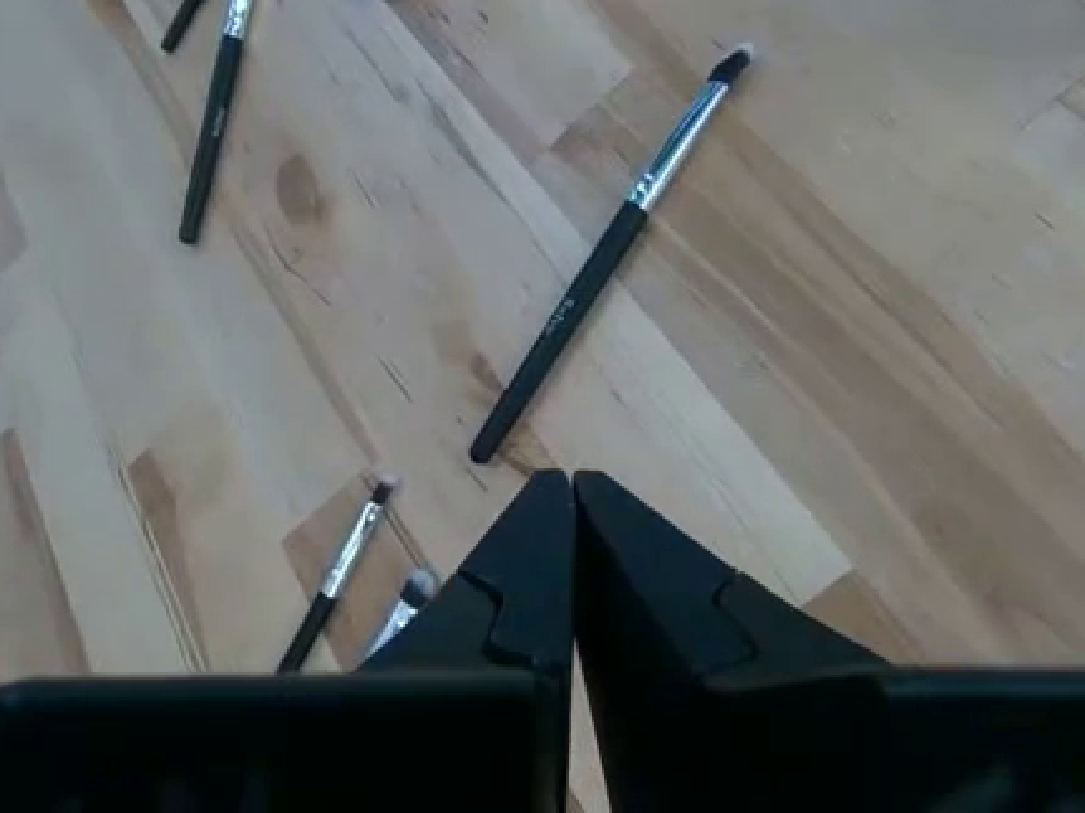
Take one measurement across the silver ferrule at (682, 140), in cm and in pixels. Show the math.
True size ~ 4.1 cm
Endpoints: (637, 205), (723, 84)
Size in the image = sqrt((723 - 637)**2 + (205 - 84)**2) = 148 px
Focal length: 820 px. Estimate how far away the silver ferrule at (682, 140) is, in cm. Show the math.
Distance from the camera = focal length * true size / size in the image = 820 * 4.1 / 148 = 22.7 cm
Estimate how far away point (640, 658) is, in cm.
7.2
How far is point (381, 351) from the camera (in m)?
0.255
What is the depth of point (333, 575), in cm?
24.1
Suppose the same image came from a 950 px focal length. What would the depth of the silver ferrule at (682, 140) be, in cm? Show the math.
Distance from the camera = focal length * true size / size in the image = 950 * 4.1 / 148 = 26.3 cm
